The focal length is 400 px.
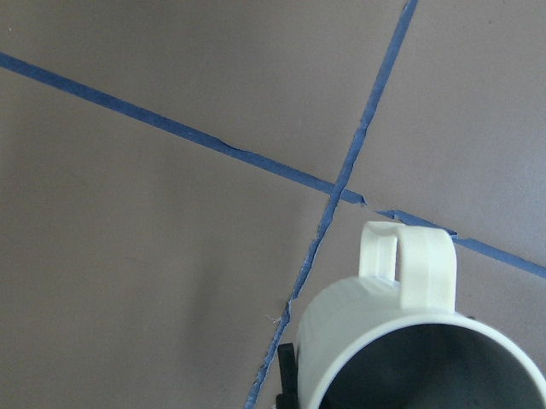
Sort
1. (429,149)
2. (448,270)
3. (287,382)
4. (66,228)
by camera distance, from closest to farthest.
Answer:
(448,270), (287,382), (66,228), (429,149)

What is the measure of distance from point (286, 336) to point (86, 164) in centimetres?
22.6

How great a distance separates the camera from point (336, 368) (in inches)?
5.09

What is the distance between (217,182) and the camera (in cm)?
33.2

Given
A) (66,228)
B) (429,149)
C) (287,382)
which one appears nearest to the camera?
(287,382)

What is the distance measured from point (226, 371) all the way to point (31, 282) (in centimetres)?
18.2

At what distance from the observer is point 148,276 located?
336 mm

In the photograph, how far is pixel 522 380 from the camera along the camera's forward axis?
0.150m

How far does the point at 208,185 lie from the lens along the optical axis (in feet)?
1.086

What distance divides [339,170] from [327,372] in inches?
9.26

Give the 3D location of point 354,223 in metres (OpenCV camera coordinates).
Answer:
(0.072, 0.015, 0.355)

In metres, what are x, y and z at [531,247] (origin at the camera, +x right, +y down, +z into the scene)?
(0.251, 0.040, 0.385)

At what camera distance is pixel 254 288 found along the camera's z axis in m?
0.351

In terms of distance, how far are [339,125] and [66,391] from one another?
0.328 meters

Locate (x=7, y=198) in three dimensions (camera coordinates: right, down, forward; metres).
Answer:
(-0.209, -0.007, 0.311)

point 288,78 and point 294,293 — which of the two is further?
point 294,293

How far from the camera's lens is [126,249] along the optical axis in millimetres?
330

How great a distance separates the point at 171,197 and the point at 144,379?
0.164 metres

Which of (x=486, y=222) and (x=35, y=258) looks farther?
(x=486, y=222)

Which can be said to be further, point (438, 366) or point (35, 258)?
point (35, 258)

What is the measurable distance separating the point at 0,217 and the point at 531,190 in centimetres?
46.5

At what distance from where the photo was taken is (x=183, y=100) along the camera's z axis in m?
0.318

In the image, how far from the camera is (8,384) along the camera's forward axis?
33.3 centimetres
